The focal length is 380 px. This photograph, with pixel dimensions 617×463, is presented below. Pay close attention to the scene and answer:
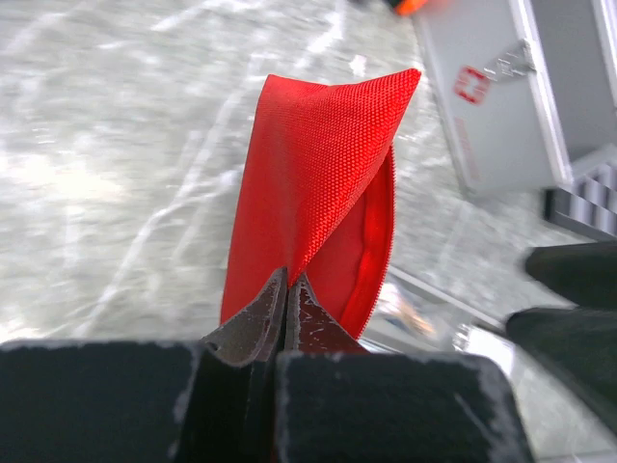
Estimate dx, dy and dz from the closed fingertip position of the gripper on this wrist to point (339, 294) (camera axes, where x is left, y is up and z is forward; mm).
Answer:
(-23, -15, 53)

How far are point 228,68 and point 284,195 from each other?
0.225m

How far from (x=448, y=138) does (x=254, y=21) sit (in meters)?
0.256

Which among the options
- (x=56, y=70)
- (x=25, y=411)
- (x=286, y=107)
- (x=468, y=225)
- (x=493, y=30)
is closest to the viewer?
(x=25, y=411)

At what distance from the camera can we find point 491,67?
37.8 cm

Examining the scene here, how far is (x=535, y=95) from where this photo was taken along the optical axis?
1.158ft

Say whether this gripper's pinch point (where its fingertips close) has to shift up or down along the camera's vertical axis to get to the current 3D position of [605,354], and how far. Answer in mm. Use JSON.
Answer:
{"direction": "down", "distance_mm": 20}

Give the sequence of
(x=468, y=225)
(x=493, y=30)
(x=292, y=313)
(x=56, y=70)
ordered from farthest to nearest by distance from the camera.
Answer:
(x=468, y=225) → (x=493, y=30) → (x=56, y=70) → (x=292, y=313)

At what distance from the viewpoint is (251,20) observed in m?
0.340

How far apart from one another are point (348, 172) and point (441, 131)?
0.368 metres

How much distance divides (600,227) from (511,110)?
33.5cm

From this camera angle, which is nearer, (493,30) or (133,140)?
(133,140)

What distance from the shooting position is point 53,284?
263 millimetres

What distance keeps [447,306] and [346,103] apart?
1.212 ft

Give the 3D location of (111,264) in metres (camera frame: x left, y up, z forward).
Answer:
(0.146, -0.023, 0.280)

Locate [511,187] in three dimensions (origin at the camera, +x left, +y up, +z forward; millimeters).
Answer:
(-222, 50, 407)

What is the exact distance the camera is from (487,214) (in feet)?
1.576

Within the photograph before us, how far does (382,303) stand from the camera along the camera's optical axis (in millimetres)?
379

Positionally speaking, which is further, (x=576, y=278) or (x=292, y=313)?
(x=576, y=278)

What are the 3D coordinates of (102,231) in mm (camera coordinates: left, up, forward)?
(152, 2, 278)

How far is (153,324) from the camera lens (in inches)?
11.53

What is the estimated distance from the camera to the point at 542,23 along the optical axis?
46.1 centimetres

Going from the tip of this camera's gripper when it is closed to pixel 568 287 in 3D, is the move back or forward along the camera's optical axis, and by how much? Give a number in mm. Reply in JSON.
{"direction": "forward", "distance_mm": 23}

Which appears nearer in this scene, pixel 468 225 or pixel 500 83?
pixel 500 83

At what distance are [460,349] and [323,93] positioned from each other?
1.190 feet

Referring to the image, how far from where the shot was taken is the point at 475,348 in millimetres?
416

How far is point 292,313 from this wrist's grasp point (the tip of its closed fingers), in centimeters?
5.0
